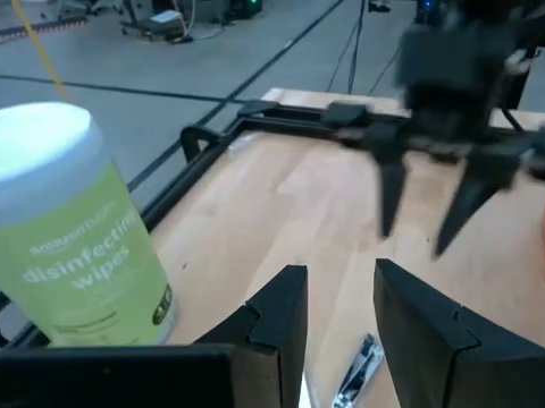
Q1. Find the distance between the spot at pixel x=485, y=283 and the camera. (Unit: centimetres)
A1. 36.1 centimeters

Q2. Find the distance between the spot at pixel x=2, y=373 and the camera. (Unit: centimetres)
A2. 3.9 centimeters

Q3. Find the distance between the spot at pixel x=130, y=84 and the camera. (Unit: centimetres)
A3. 329.6 centimeters

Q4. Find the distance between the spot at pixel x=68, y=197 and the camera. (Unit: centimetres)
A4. 23.7 centimeters

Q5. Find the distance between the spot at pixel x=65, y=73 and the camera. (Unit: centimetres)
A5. 368.8 centimeters

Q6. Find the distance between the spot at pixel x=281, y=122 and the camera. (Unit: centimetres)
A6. 64.0 centimeters

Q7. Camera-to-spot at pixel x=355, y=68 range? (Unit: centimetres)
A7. 303.1 centimeters

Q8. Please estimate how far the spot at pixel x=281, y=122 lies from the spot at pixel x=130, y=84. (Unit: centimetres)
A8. 306.5 centimeters

